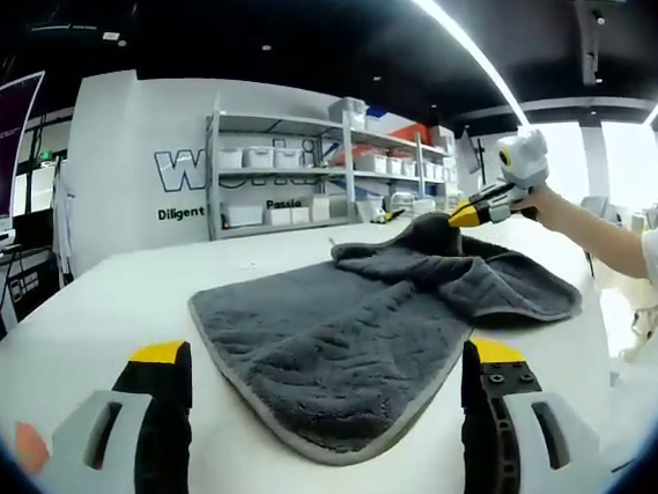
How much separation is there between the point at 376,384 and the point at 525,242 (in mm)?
711

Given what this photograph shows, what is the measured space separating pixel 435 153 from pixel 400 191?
1105mm

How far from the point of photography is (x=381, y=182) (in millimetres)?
3954

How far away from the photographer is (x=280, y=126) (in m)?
2.512

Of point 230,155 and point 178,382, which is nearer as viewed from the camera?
point 178,382

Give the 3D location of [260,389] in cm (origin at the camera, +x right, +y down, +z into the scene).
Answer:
(-4.0, 8.4, 12.3)

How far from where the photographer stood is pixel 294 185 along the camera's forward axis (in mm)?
3053

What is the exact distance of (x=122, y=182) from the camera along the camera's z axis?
1.786m

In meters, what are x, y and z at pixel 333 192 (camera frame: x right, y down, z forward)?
(0.065, -0.752, 3.340)

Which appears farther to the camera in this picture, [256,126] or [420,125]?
[420,125]

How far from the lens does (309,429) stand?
0.100m

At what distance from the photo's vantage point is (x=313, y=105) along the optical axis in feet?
10.189

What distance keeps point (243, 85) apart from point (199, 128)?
84.7 cm

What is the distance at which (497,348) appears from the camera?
0.283 ft

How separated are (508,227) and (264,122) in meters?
2.381

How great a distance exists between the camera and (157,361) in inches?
2.94

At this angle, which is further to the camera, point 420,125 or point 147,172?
point 420,125

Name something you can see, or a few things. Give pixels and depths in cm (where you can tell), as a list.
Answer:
- white table (101, 295)
- dark grey towel (332, 331): 19.0 cm
